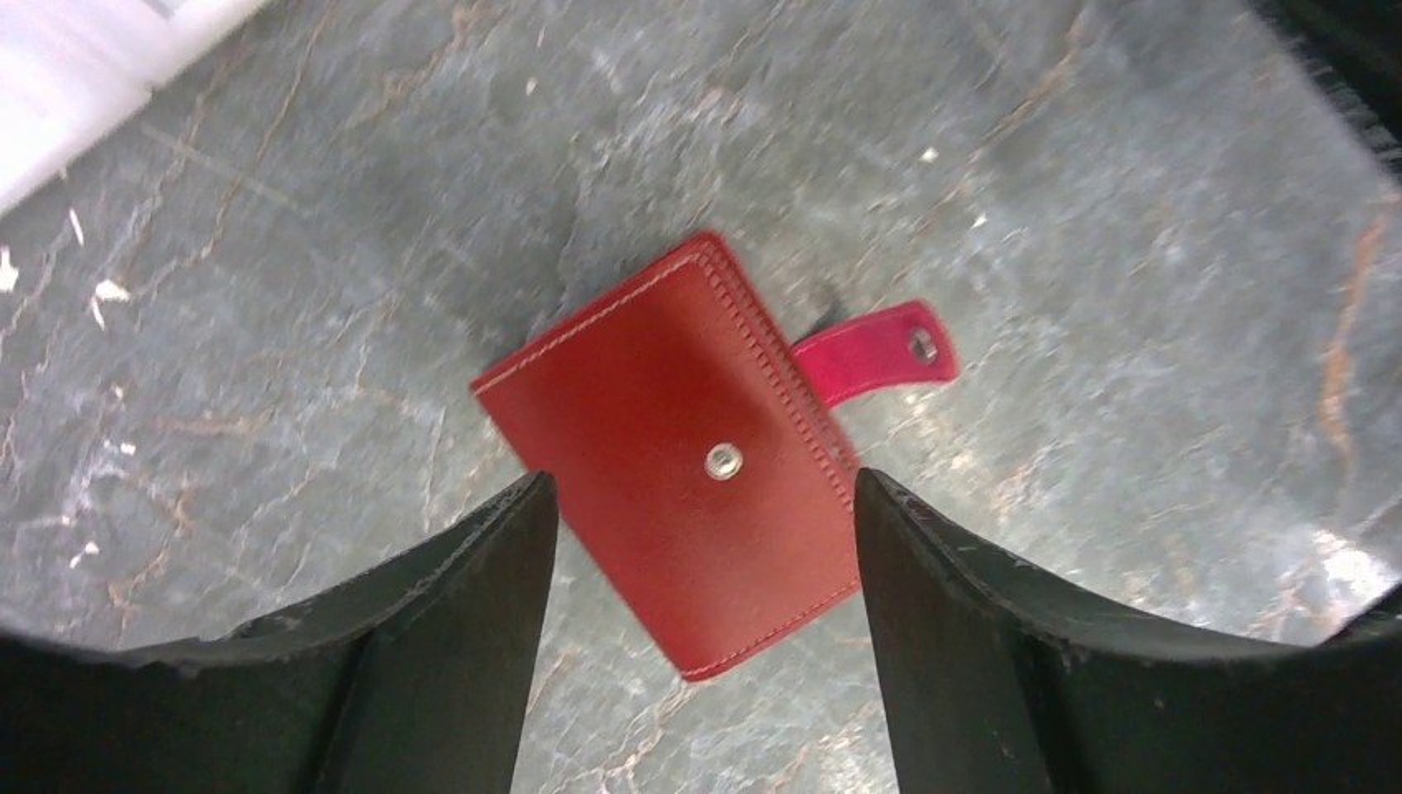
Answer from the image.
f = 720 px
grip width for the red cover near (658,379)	7.3cm
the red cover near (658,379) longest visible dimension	10.3cm
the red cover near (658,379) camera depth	18.2cm
